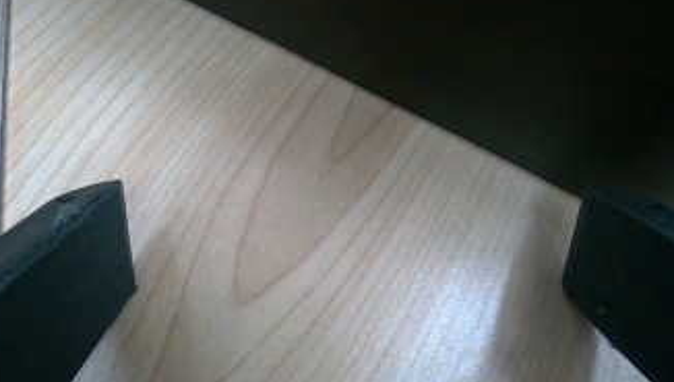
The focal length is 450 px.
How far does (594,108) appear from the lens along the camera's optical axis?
0.084 metres

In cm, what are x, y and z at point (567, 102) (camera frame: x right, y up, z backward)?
(4.3, 1.7, -8.6)

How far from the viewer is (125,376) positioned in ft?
0.277

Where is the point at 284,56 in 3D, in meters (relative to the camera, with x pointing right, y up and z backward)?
(-0.014, 0.036, -0.119)

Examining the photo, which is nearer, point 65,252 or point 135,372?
point 65,252

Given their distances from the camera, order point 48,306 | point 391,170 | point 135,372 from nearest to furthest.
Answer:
point 48,306
point 135,372
point 391,170

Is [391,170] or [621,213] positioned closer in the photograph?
[621,213]

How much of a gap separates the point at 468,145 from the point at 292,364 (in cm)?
6.5

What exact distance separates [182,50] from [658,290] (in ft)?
0.375

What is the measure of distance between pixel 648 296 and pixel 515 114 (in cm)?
4.1

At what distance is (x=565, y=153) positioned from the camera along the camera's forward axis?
0.319 ft

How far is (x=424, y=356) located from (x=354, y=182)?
0.040m

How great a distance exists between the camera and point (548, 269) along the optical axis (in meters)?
0.100

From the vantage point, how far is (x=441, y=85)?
0.328 feet

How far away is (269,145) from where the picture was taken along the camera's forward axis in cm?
10.8

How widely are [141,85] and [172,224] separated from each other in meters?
0.040

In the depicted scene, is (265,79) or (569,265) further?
(265,79)

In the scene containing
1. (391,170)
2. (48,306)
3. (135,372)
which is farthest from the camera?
(391,170)

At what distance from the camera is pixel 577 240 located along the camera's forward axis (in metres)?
0.084

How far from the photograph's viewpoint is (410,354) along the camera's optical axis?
0.296ft

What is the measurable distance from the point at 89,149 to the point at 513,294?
4.01 inches

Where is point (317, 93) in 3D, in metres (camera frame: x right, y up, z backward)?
(-0.005, 0.025, -0.115)

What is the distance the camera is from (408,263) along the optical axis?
98 millimetres
